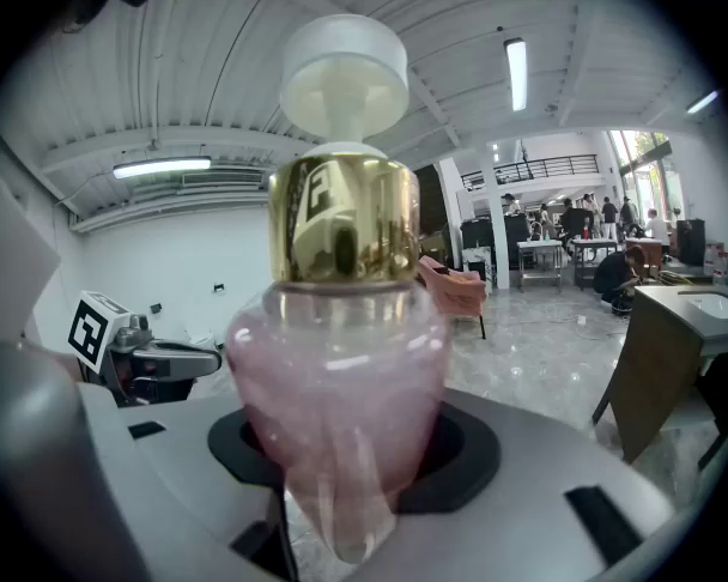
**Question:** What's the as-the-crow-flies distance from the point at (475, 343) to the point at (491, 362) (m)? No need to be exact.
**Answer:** approximately 0.35 m

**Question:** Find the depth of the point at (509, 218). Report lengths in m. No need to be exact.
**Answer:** approximately 2.75 m

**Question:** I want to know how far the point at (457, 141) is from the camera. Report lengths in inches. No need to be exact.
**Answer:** approximately 98 in

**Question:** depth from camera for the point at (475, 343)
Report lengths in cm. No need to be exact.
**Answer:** approximately 167 cm

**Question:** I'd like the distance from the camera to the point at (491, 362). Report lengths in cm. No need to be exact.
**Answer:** approximately 133 cm

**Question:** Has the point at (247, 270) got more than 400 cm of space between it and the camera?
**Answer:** nope

